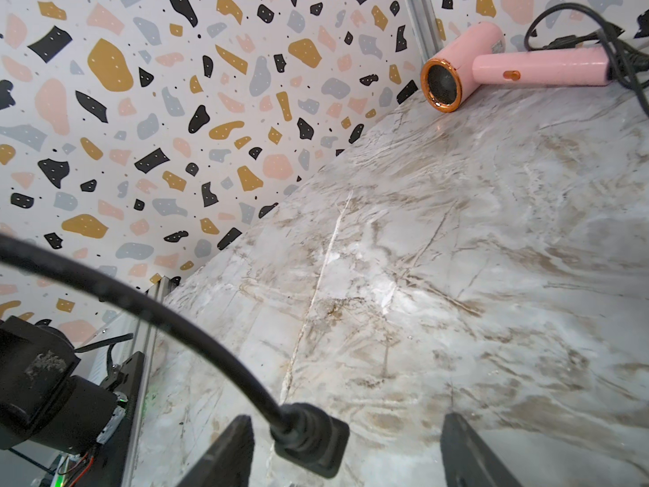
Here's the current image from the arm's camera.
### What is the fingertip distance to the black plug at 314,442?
Roughly 0.6in.

